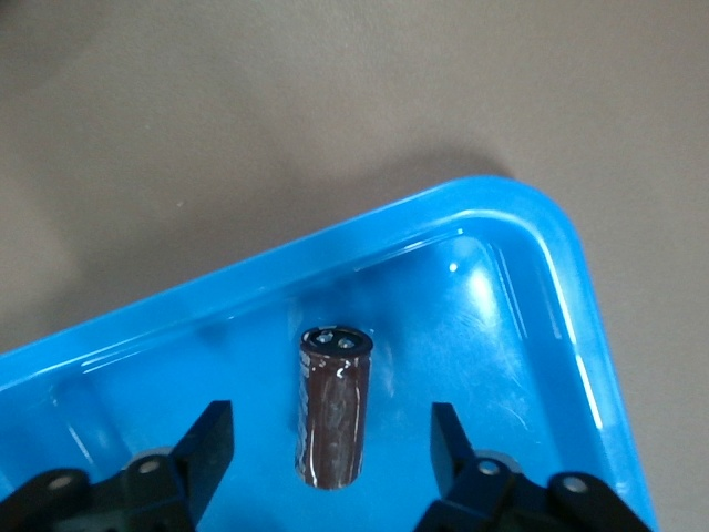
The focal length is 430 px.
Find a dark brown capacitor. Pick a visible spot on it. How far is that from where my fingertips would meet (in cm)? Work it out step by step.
Where the fingertips would meet: pixel (331, 433), depth ≈ 16.4 cm
Dark brown capacitor: pixel (332, 403), depth ≈ 16.5 cm
Ahead = object depth - fingertip depth = 16.5 - 16.4 = 0.1 cm
Right of the fingertips ≈ 0.1 cm
Down from the fingertips ≈ -1.1 cm
Distance = √(ahead² + right² + down²) = √(0.1² + 0.1² + (-1.1)²) = 1.1 cm
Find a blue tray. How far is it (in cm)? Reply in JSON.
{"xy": [532, 334], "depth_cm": 17.8}
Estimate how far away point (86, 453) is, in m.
0.209
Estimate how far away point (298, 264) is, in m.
0.148
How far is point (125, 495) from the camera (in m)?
0.099
